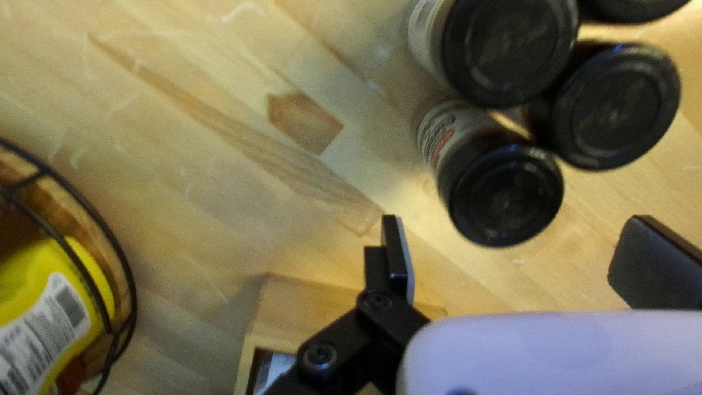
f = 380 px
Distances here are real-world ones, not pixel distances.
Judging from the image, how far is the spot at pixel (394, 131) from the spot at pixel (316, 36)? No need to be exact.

The distance is about 0.07 metres.

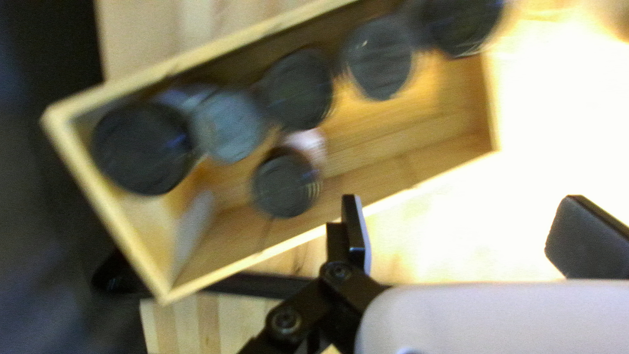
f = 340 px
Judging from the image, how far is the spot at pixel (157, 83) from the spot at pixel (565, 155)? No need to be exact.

The distance is about 0.35 metres.

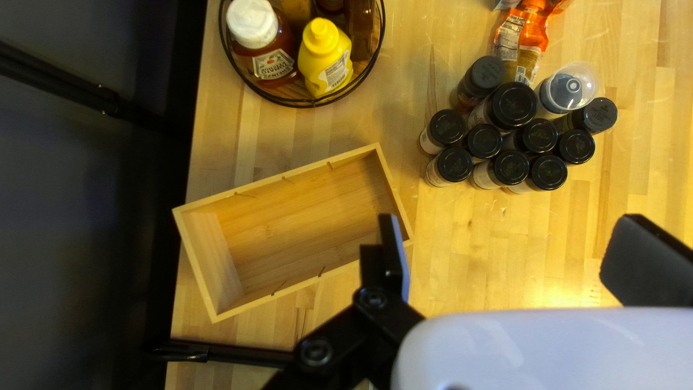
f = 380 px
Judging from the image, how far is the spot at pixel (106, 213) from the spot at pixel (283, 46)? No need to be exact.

The distance is about 0.42 metres.

